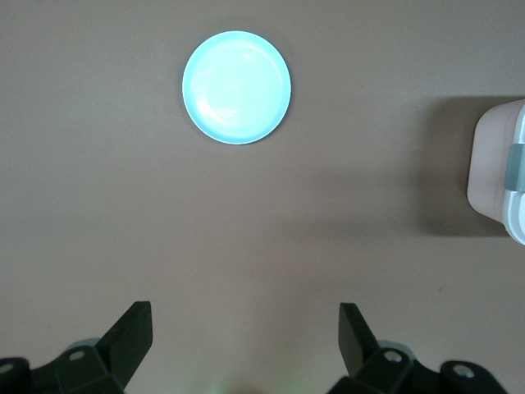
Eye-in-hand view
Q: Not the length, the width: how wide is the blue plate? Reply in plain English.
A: Roughly 18.8 cm.
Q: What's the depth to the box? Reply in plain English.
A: About 47.4 cm from the camera.
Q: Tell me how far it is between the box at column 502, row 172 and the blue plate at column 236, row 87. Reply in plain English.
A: Looks like 44.3 cm.
